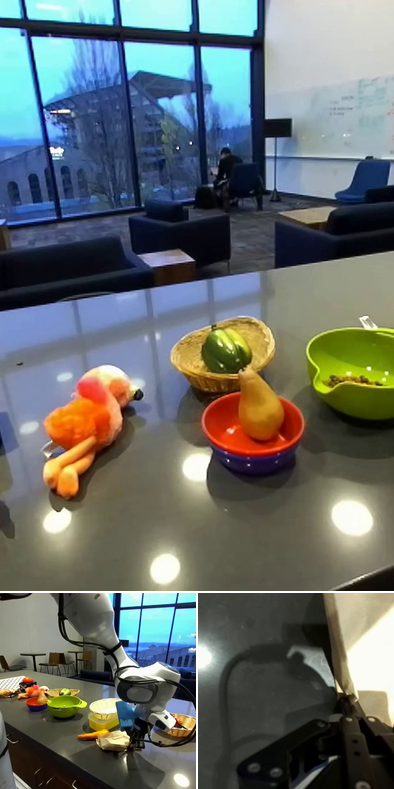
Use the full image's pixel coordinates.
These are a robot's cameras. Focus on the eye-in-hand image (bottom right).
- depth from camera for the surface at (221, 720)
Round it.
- around 16 centimeters
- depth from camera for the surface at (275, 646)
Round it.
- around 16 centimeters
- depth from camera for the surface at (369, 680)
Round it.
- around 17 centimeters
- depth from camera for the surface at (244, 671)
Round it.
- around 16 centimeters
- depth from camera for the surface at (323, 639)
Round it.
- around 16 centimeters
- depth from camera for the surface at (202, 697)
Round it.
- around 16 centimeters
